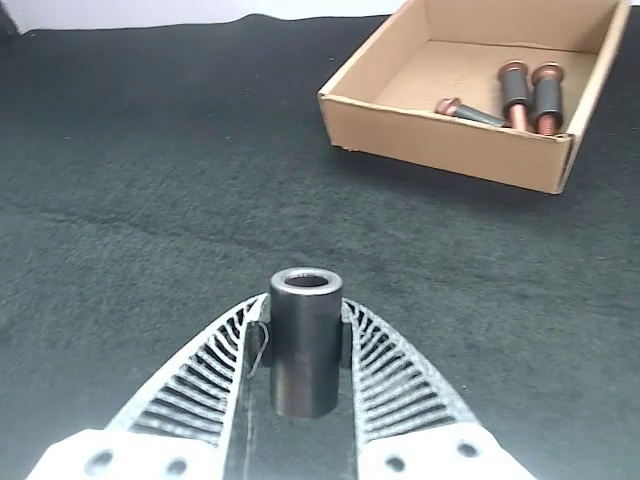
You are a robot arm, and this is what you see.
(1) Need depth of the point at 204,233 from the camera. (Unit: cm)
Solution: 31.0 centimetres
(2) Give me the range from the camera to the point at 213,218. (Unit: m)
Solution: 0.318 metres
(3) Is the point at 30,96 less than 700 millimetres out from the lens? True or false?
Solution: true
